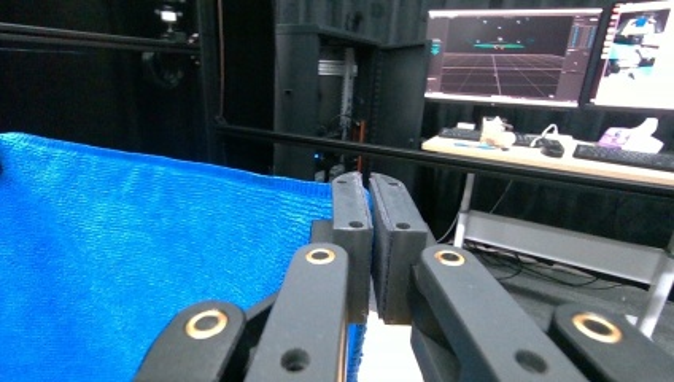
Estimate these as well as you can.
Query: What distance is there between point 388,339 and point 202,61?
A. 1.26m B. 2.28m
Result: A
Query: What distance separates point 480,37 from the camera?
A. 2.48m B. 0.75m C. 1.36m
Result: C
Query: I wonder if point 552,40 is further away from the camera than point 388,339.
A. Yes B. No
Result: A
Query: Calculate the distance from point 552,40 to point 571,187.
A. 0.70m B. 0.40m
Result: A
